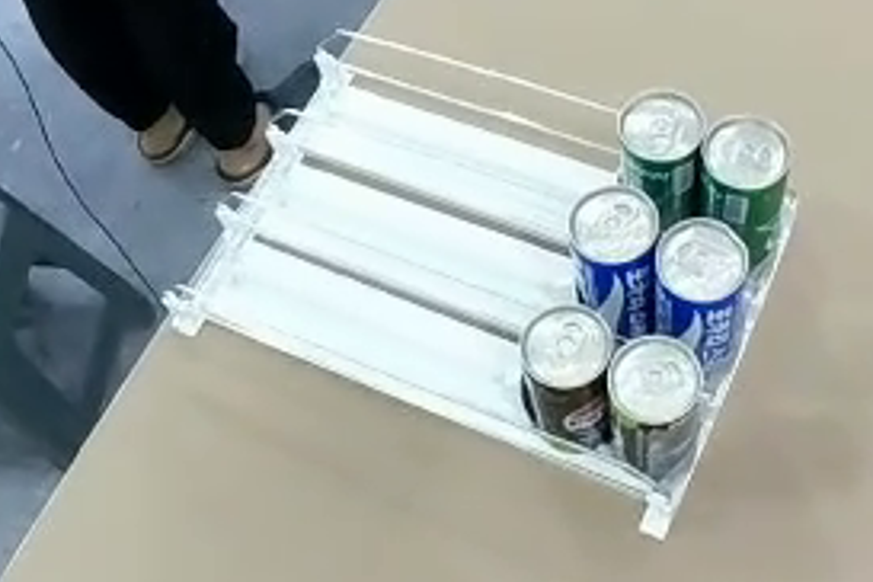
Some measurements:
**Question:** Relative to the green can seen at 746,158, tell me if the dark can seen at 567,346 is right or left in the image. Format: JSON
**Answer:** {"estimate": "left"}

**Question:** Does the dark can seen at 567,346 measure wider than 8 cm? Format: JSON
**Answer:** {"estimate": false}

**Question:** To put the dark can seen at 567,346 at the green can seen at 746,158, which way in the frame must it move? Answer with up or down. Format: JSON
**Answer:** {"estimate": "up"}

